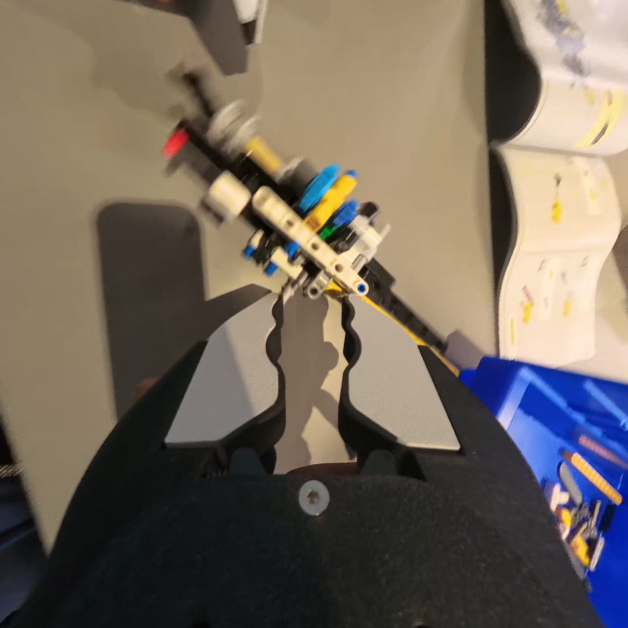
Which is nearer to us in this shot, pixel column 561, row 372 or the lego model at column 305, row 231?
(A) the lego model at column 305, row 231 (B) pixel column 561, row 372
A
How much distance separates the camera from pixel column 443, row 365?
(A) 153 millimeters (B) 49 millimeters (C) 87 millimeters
C
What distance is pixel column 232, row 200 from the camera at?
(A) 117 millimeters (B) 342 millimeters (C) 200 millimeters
A
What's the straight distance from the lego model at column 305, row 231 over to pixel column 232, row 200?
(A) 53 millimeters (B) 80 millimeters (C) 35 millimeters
C
